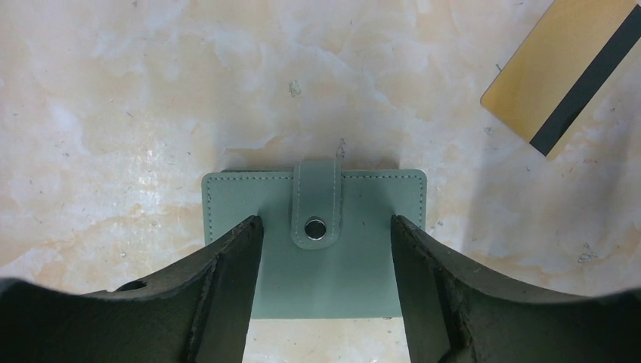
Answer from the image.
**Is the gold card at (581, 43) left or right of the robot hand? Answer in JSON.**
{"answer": "right"}

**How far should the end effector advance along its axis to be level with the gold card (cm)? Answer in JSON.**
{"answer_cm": 8.0}

